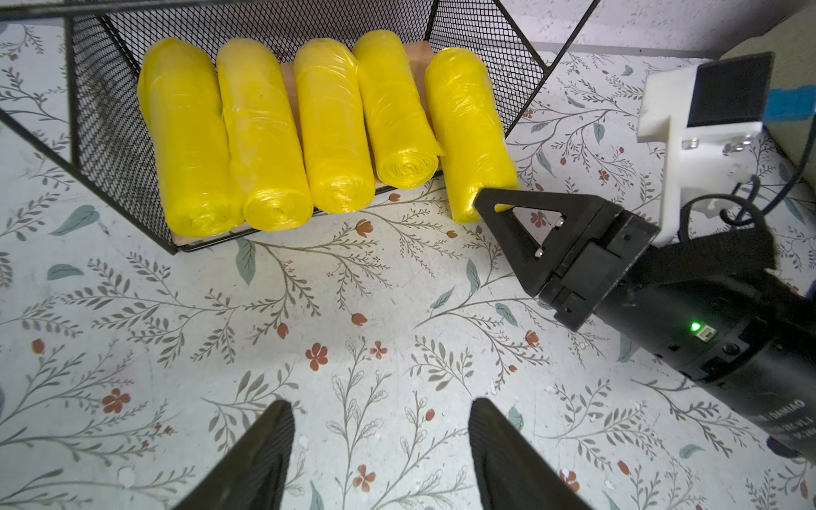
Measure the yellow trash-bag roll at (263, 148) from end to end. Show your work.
Actual span ≈ 14.6 cm
Endpoints: (240, 38), (280, 230)
Apparent span = √((280 - 240)² + (230 - 38)²) = 196 px
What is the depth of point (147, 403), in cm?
18.2
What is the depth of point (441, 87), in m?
0.230
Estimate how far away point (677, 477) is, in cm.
20.8
